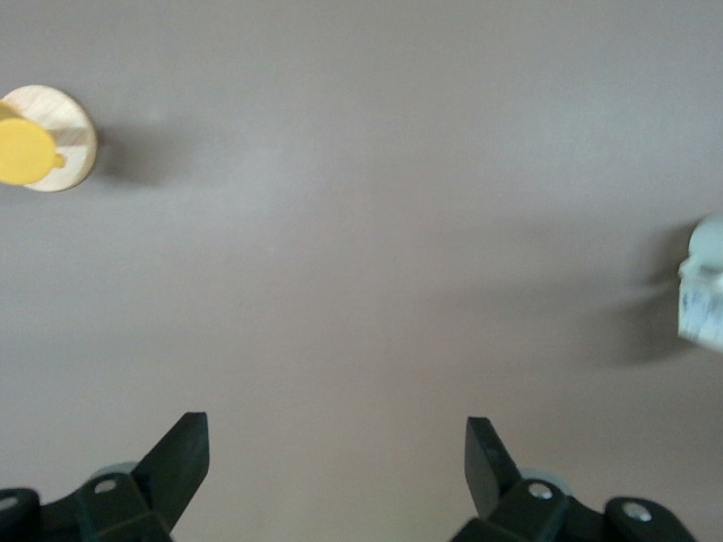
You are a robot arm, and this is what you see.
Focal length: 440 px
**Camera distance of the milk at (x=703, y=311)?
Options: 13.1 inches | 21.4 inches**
21.4 inches

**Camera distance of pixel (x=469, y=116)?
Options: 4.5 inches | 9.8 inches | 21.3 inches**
21.3 inches

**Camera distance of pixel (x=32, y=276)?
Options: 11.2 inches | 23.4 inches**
23.4 inches

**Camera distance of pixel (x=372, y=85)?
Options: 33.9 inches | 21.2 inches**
21.2 inches

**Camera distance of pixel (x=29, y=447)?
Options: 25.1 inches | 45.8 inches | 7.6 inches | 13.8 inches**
25.1 inches

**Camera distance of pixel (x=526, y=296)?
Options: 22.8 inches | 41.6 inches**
22.8 inches

